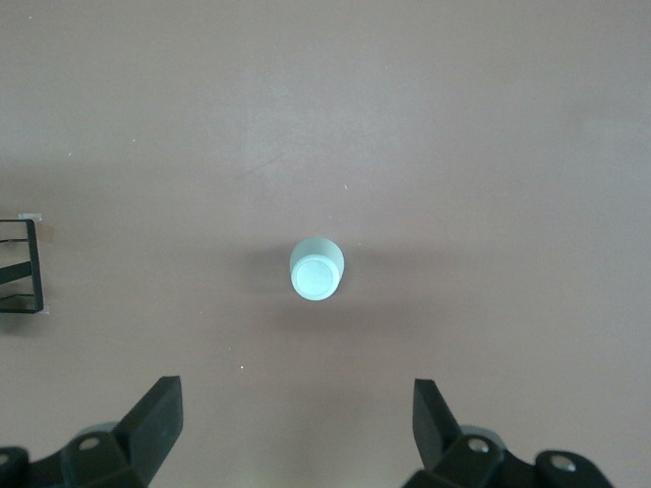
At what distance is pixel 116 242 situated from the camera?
540 mm

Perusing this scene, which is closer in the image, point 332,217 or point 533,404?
point 332,217

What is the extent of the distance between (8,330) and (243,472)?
40.0 cm

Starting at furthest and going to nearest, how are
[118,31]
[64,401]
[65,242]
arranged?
[64,401]
[65,242]
[118,31]

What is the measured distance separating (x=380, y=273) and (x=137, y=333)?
1.174 ft

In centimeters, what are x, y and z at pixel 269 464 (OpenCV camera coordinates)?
(-9.0, 33.4, 59.7)

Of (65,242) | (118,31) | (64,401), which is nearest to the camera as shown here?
(118,31)

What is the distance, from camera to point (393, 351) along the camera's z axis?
1.865 ft

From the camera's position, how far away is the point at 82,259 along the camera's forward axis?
21.40 inches

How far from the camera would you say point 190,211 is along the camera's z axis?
21.02 inches

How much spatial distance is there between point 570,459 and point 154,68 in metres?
0.57

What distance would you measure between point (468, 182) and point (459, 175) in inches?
0.63

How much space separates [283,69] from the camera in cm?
50.5

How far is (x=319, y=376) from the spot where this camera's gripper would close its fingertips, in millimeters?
431

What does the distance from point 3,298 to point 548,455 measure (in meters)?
0.68

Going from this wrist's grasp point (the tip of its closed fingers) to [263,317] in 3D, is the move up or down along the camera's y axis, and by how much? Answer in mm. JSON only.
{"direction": "down", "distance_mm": 43}

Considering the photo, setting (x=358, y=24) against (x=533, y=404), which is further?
(x=533, y=404)

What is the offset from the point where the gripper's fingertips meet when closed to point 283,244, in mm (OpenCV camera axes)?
(-51, -61, 379)

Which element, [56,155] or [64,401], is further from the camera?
[64,401]

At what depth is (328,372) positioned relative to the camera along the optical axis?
0.57 metres

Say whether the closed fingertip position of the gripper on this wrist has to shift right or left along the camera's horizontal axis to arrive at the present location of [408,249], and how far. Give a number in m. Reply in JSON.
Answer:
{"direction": "right", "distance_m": 0.122}

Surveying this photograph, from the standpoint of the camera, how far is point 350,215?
0.54 m

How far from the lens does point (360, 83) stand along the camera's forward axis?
508 mm

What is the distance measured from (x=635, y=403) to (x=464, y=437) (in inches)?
25.91

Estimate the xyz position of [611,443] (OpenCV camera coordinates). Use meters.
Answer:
(0.432, 0.302, 0.594)

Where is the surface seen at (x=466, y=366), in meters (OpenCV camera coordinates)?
(0.202, 0.177, 0.573)

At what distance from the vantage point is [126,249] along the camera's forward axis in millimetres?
542
